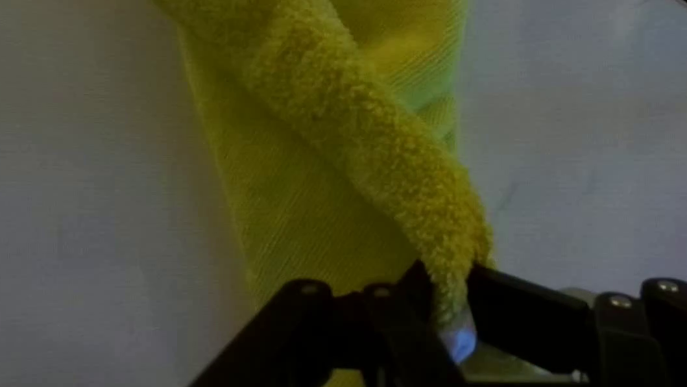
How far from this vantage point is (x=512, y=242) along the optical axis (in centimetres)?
21.8

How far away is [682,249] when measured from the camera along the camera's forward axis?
0.22m

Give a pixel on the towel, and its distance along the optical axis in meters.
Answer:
[327, 104], 0.164 meters

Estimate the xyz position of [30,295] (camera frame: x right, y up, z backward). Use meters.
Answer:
(-0.137, -0.045, -0.211)

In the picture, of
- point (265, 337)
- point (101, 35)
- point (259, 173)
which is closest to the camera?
point (265, 337)

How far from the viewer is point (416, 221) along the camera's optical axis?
148 mm

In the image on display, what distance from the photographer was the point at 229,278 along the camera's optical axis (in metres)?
0.21

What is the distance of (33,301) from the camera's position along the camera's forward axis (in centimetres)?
21.1

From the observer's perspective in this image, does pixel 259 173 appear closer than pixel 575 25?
Yes

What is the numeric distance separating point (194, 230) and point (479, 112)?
0.14 metres

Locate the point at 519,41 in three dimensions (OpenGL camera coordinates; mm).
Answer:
(80, 68, -214)

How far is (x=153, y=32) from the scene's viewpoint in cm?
20.9

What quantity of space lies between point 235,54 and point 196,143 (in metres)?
0.05

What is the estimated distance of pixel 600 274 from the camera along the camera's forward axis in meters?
0.22

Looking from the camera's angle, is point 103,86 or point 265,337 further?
point 103,86

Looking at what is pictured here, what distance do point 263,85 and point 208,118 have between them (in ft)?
0.11

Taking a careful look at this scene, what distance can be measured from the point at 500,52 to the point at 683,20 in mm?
87

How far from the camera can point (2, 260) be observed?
21.0 centimetres
